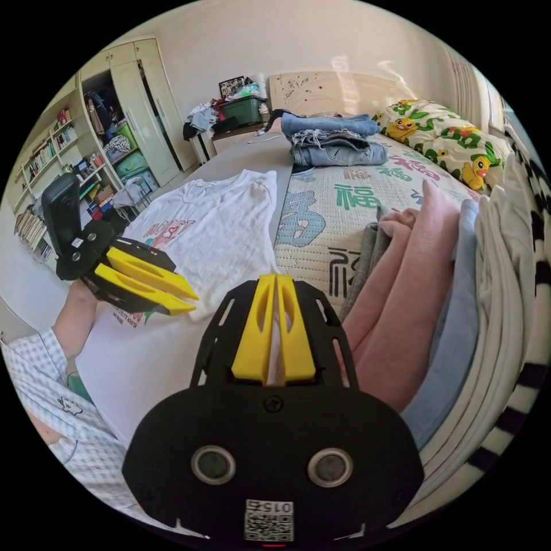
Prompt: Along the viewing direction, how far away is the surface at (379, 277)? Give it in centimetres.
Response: 14.8

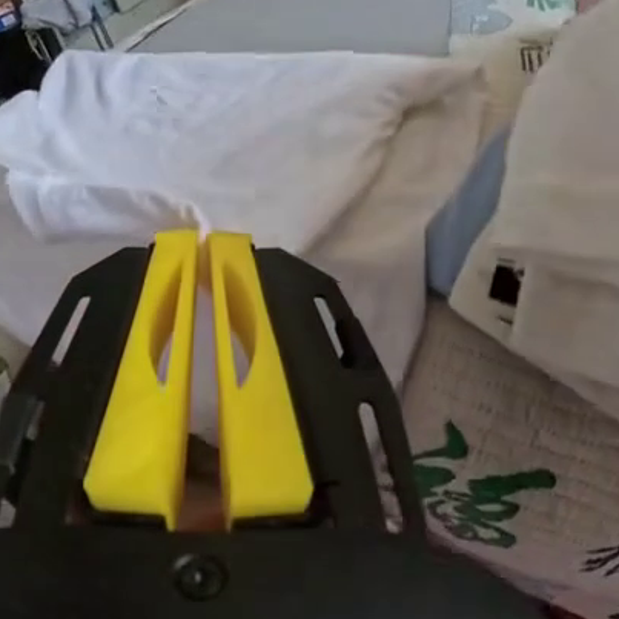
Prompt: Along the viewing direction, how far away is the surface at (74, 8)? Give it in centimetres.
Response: 127.4

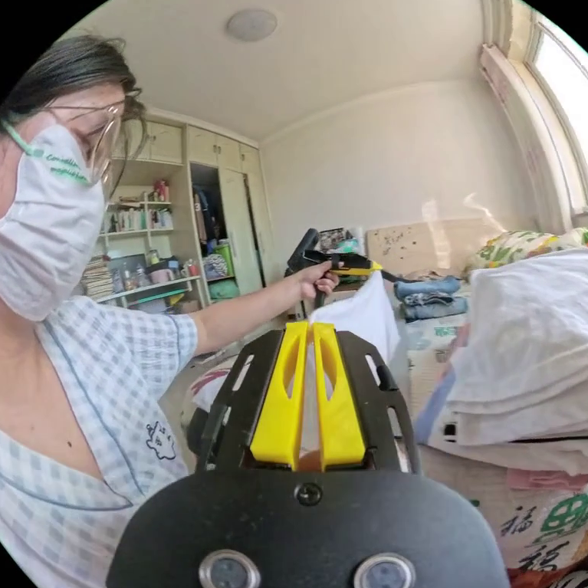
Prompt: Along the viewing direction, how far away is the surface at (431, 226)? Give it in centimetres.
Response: 218.7

